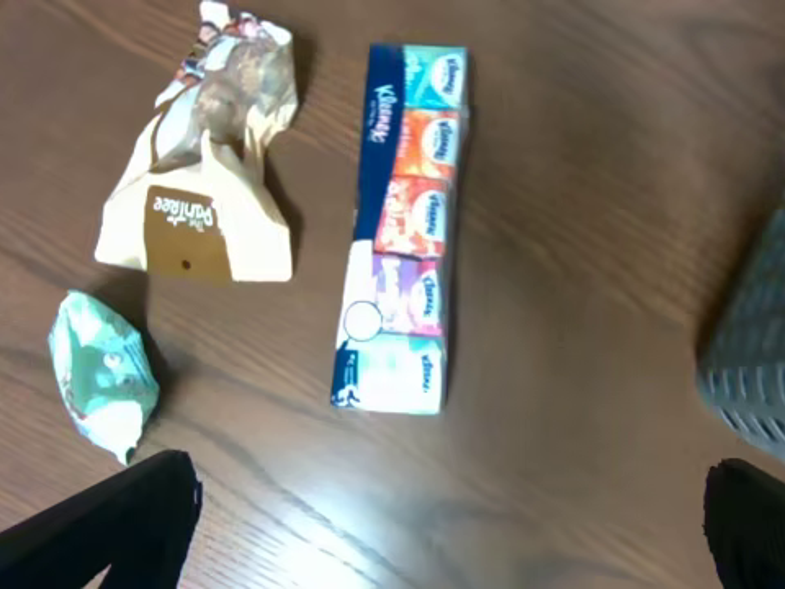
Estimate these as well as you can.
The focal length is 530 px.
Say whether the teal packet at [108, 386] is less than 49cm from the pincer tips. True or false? true
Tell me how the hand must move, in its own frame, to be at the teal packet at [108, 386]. 23.4cm left; 14.2cm down; 22.4cm forward
